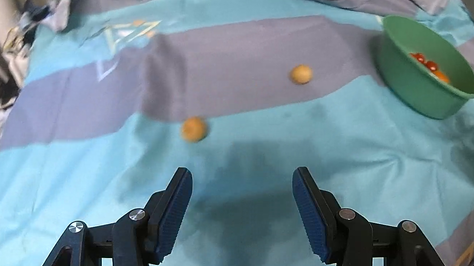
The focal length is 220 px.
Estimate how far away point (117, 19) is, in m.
0.433
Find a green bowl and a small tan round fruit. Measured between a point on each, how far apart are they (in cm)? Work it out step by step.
Green bowl: at (434, 99), depth ~ 21.7 cm
Small tan round fruit: at (194, 128), depth ~ 22.6 cm
Gap across the image ~ 31.0 cm
Depth gap = 22.6 - 21.7 = 0.9 cm
Straight-line distance = sqrt(gap across the image**2 + depth gap**2) = sqrt(31.0**2 + 0.9**2) = 31.0 cm
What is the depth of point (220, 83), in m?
0.293
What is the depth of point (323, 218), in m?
0.075
